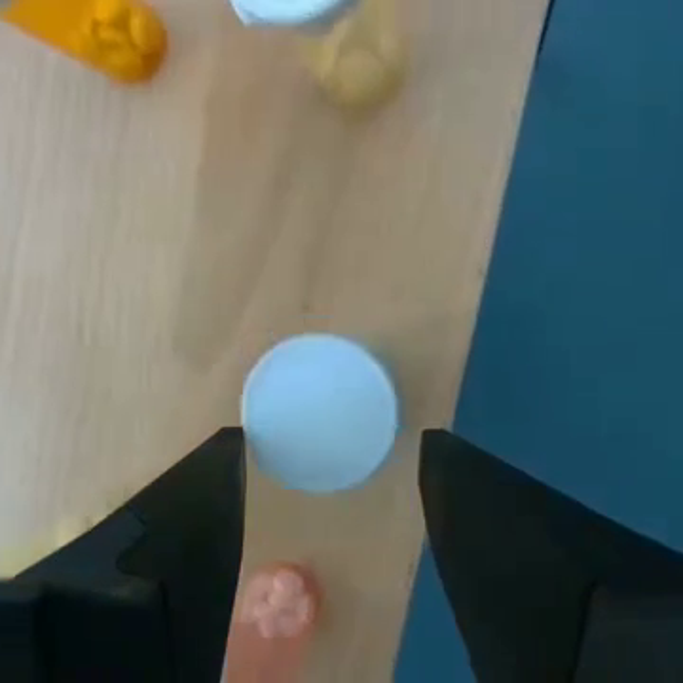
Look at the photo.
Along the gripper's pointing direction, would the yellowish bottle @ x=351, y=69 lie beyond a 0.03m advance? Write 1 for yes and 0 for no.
1
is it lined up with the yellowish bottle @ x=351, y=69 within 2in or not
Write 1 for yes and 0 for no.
0
